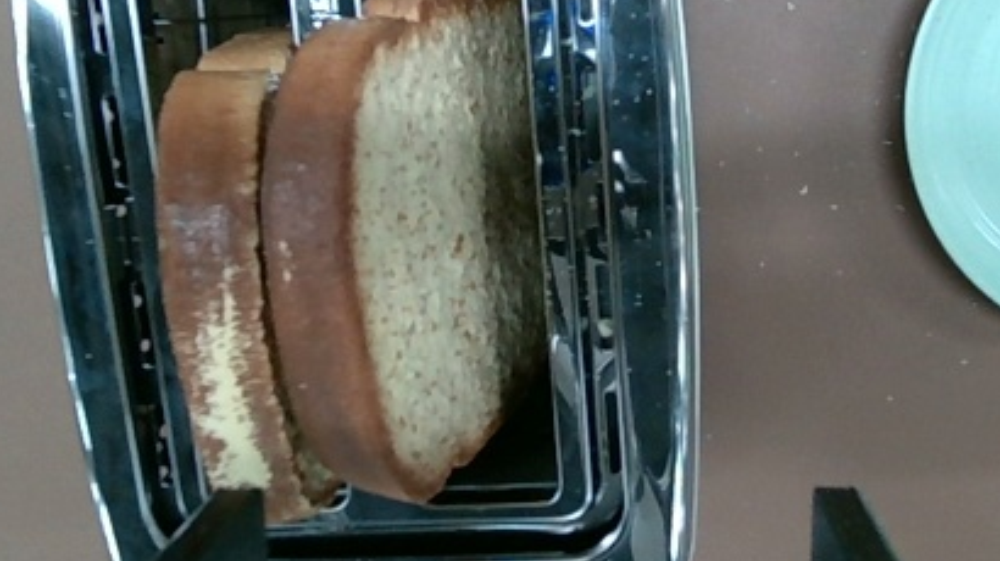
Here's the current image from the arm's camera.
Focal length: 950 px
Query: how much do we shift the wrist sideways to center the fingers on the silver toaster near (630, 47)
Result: right: 17mm
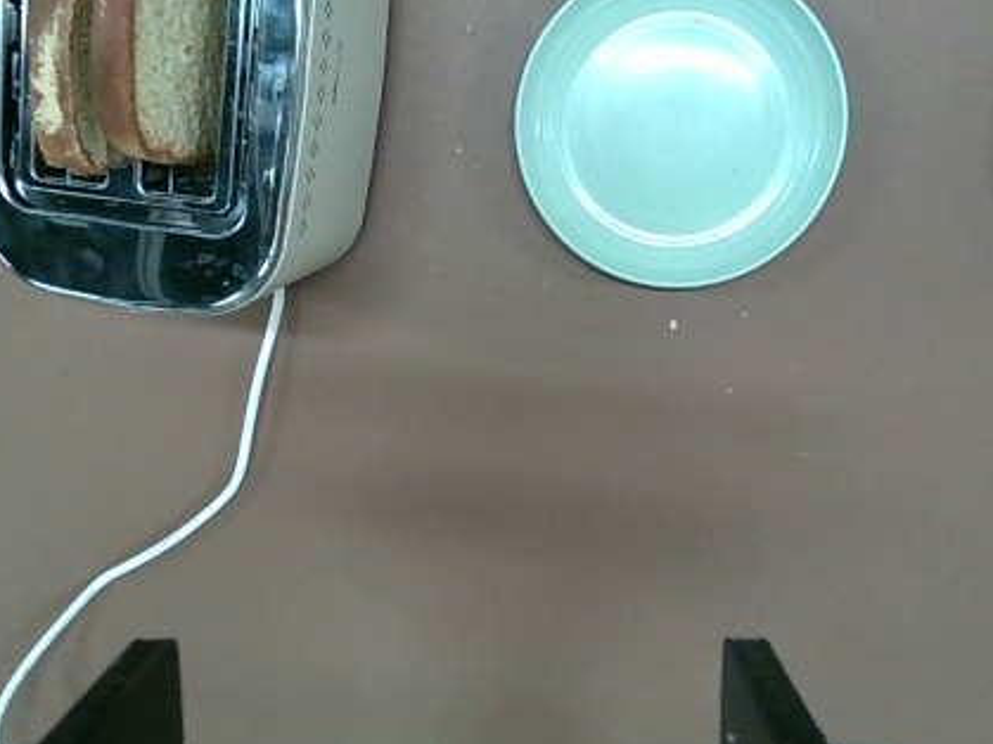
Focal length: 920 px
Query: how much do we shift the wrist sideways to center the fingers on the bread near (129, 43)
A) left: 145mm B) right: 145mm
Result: A)
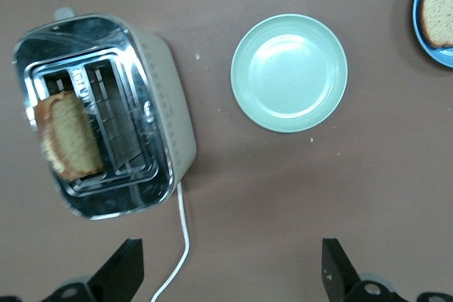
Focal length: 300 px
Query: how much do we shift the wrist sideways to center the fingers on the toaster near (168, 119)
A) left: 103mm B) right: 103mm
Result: A)
